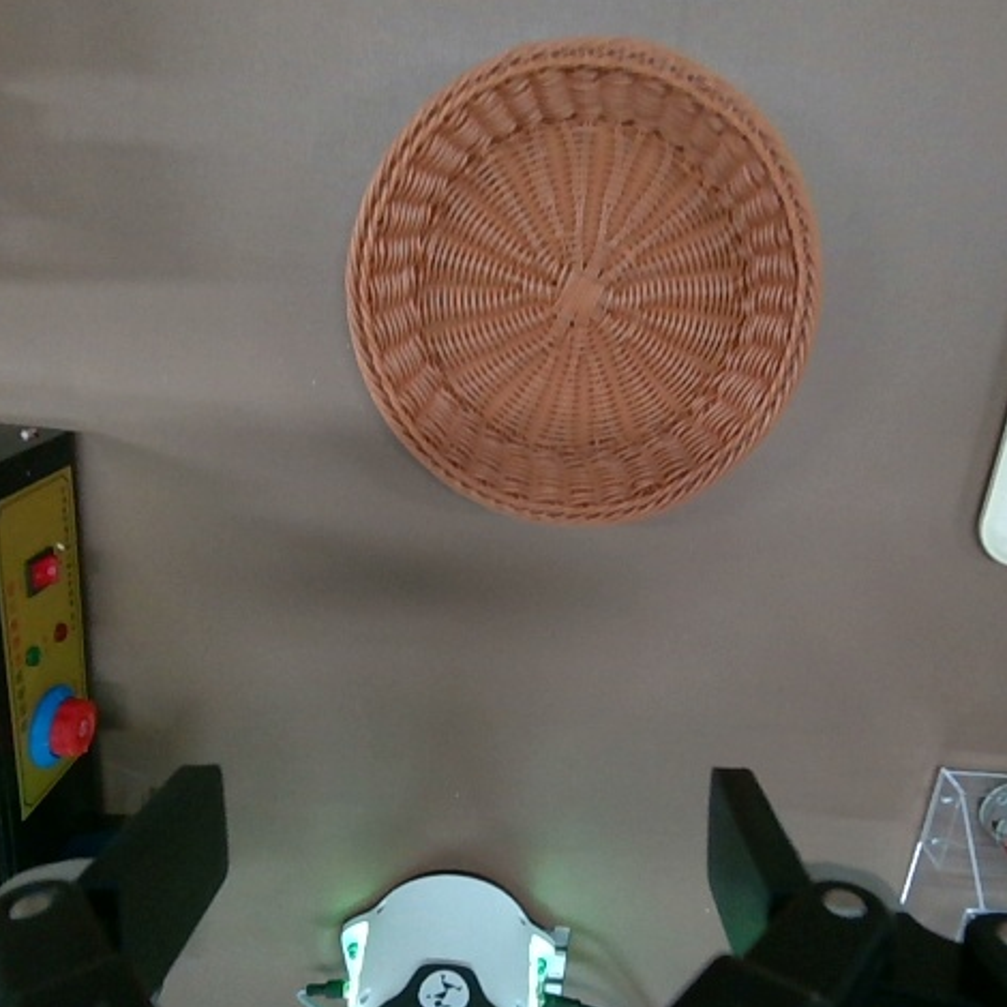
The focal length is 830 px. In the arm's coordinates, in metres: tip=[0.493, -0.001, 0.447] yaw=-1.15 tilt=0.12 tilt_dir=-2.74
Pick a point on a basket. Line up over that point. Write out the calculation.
Basket: pixel (581, 311)
Going straight down, the gripper lands at: (514, 410)
Gap right in the picture ~ 0.046 m
Gap up in the picture ~ 0.067 m
Picture right, in the arm's axes = (cos(yaw), sin(yaw)) = (cos(-1.15), sin(-1.15)) = (0.408, -0.913)
Picture up, in the arm's axes = (-sin(yaw), cos(yaw)) = (0.913, 0.408)
Move = gap right * picture right + gap up * picture up = 0.046 * (0.408, -0.913) + 0.067 * (0.913, 0.408) = (0.080, -0.015) m
Target = tip + move = (0.493, -0.001) + (0.080, -0.015) = (0.573, -0.016) m
Length of the move = sqrt(0.080**2 + (-0.015)**2) = 0.081 m
Lined up before moving (within 0.02 m)? 0.081 >= 0.02, so no
